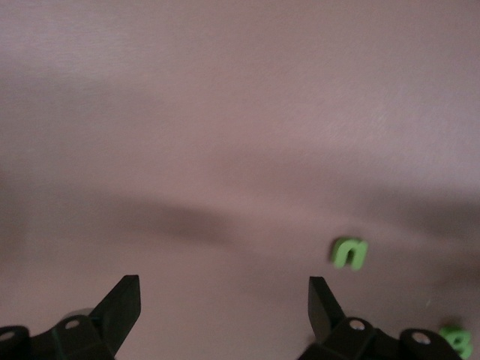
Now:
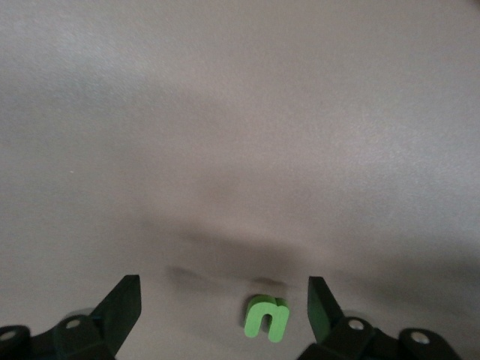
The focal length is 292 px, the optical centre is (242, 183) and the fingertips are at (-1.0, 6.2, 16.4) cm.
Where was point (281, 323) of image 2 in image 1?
[362, 255]
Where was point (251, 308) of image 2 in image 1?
[339, 247]
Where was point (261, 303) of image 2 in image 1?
[346, 242]
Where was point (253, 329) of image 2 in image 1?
[340, 262]
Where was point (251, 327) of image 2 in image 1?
[339, 261]
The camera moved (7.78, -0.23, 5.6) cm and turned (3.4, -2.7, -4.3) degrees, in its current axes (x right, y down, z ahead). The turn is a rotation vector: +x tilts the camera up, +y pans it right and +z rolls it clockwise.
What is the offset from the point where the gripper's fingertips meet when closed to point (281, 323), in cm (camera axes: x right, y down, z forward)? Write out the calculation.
Match in image 1: (362, 255)
Lens distortion: small
Corrected for the turn = (362, 255) rotated by (-3.4, 2.7, 4.3) degrees = (374, 285)
Shift in x = 374 - 281 = 93 px
Pixels from centre = 374 - 242 = 132 px
Depth = (focal length × move right - pixels from centre × move ahead) / shift = (292 × 7.78 - 132 × 5.6) / 93 = (2271.76 - 739.2) / 93 = 1532.56 / 93 = 16.5 cm
Right of the camera = (x - centre x) × depth / focal length = (281 - 242) × 16.5 / 292 = 2.2 cm
Down from the camera = (y - centre y) × depth / focal length = (323 - 183) × 16.5 / 292 = 7.9 cm
Offset = (right, down, depth) - fingertips = (2.2, 7.9, 16.5) - (-1.0, 6.2, 16.4) = (3.2, 1.7, 0.1) cm
Would the fingertips close on that exact spot? no
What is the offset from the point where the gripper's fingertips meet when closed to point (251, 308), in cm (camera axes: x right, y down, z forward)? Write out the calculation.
Match in image 1: (339, 247)
Lens distortion: small
Corrected for the turn = (339, 247) rotated by (-3.4, 2.7, 4.3) degrees = (350, 275)
Shift in x = 350 - 251 = 99 px
Pixels from centre = 350 - 242 = 108 px
Depth = (focal length × move right - pixels from centre × move ahead) / shift = (292 × 7.78 - 108 × 5.6) / 99 = (2271.76 - 604.8) / 99 = 1666.96 / 99 = 16.8 cm
Right of the camera = (x - centre x) × depth / focal length = (251 - 242) × 16.8 / 292 = 0.5 cm
Down from the camera = (y - centre y) × depth / focal length = (308 - 183) × 16.8 / 292 = 7.2 cm
Offset = (right, down, depth) - fingertips = (0.5, 7.2, 16.8) - (-1.0, 6.2, 16.4) = (1.5, 1.0, 0.4) cm
Would the fingertips close on that exact spot? maybe
